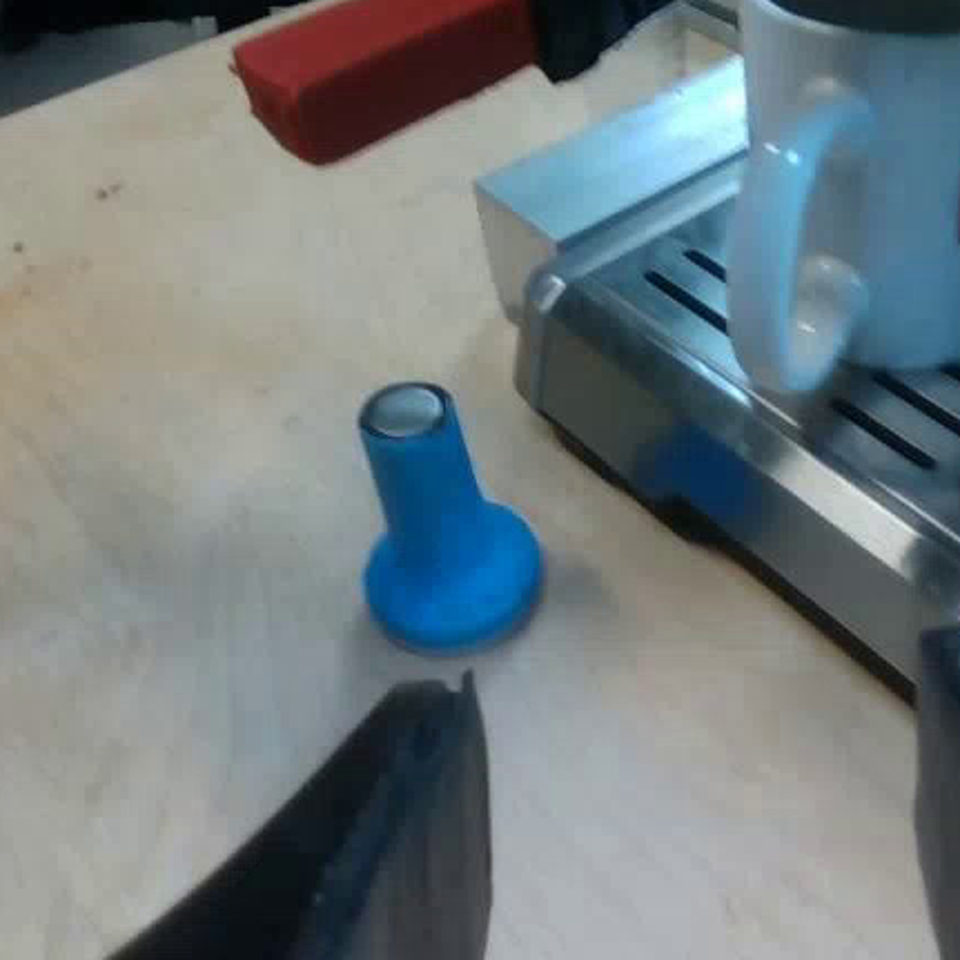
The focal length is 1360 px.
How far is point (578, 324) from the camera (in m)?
0.395
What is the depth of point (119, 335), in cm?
50.2
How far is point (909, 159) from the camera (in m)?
0.318
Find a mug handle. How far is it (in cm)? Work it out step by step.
Position in the image: (816, 297)
Opposite edges: (793, 391), (804, 106)
Span in the image = sqrt((804 - 793)**2 + (391 - 106)**2) = 285 px
Real span ~ 6.8 cm
Depth = focal length * real span / span in the image = 1360 * 6.8 / 285 = 32.4 cm
